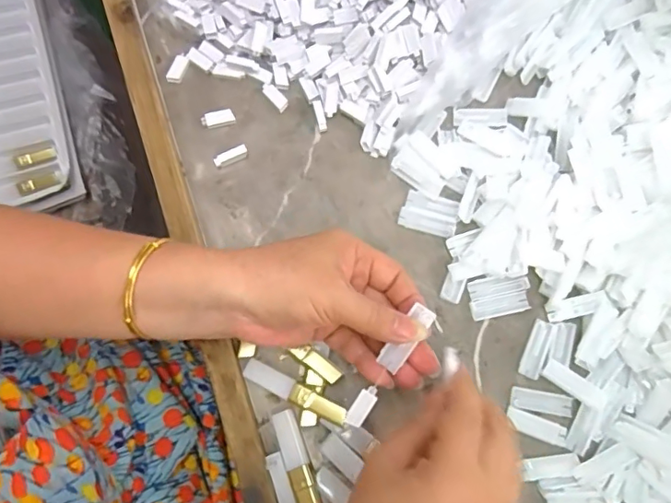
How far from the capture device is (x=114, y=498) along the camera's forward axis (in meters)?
0.322

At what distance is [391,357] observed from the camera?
1.005 feet

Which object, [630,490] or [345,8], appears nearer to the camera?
[630,490]

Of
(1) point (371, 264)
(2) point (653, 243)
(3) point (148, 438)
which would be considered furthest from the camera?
(3) point (148, 438)

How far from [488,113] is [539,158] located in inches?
2.16

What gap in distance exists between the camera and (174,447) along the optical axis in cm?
38.5

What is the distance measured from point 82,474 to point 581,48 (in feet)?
1.454

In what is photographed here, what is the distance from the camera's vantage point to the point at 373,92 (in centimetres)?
40.2

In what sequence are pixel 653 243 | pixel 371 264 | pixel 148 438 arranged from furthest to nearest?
pixel 148 438, pixel 653 243, pixel 371 264

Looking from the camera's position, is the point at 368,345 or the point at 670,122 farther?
the point at 670,122

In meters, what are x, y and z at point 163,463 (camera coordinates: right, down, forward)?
(-0.122, 0.150, 0.376)

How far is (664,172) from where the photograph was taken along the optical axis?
0.370 metres

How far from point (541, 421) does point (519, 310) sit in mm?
76

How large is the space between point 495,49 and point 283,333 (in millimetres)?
245

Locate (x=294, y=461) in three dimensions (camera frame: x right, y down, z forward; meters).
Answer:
(-0.026, 0.134, 0.338)

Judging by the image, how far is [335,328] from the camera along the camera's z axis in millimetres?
324

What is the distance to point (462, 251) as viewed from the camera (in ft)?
1.255

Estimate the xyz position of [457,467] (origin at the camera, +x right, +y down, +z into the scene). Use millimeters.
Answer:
(56, 99, 243)

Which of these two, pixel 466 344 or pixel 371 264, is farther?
pixel 466 344

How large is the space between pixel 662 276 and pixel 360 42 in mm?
267

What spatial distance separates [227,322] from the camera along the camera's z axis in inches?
11.50

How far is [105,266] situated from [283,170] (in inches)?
6.31

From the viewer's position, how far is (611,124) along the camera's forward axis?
40.0cm
